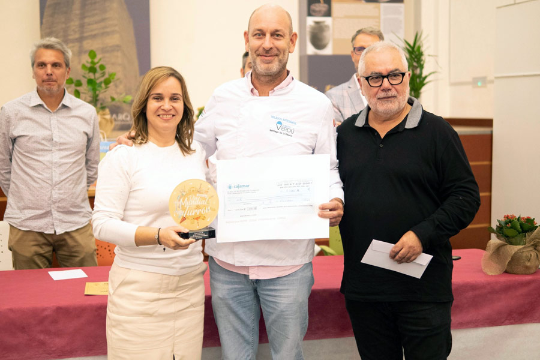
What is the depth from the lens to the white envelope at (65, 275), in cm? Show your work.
Edges: (50, 276), (85, 273)
True size across the view ≈ 17.2 cm
Size in the image = √((85 − 50)² + (276 − 273)²) = 35 px
Focal length ≈ 520 px
Depth = focal length × true size ÷ size in the image = 520 × 17.2 ÷ 35 = 255.5 cm
